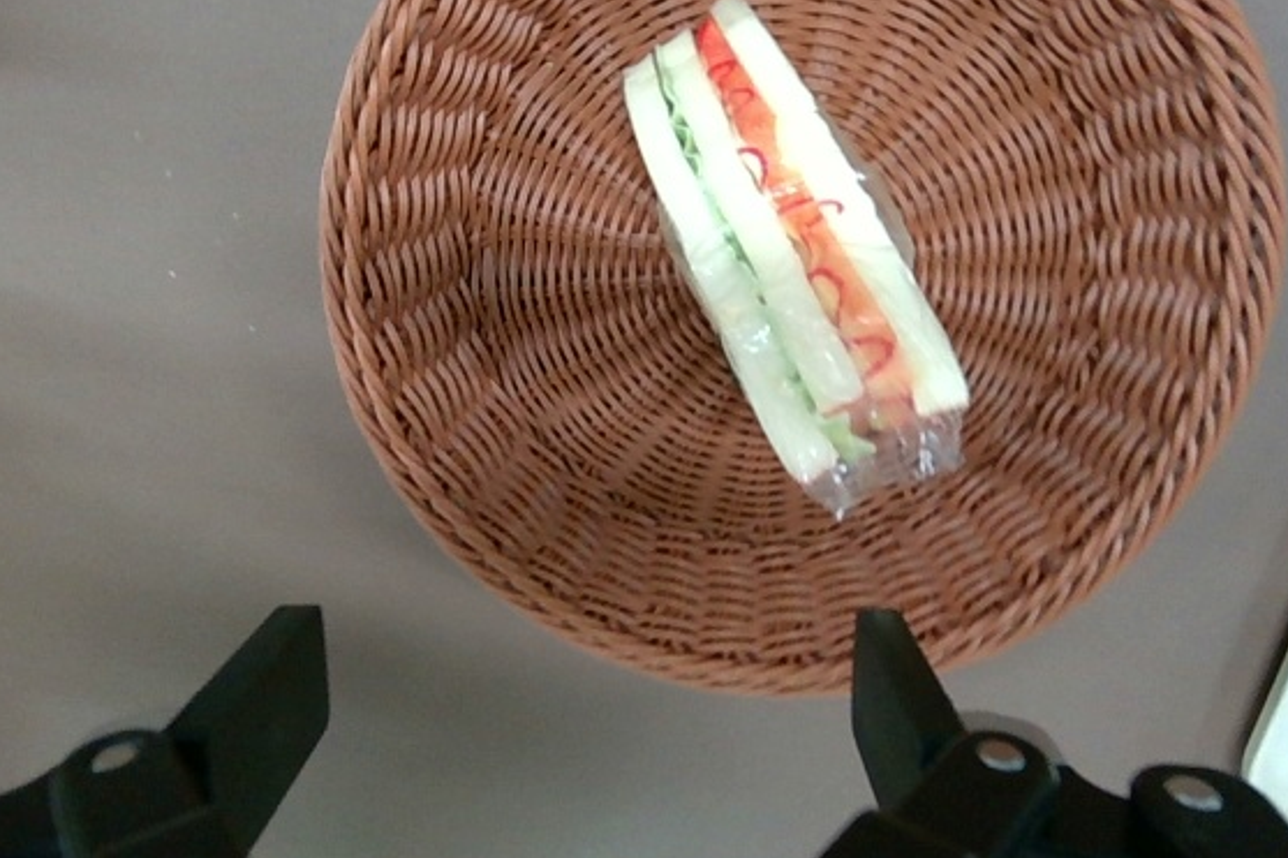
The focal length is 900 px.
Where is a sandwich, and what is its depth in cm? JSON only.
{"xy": [794, 246], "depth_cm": 21.5}
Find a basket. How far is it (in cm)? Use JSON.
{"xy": [498, 463], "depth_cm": 32.4}
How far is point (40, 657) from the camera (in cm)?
39.2
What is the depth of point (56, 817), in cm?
9.6
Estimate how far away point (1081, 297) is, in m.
0.311
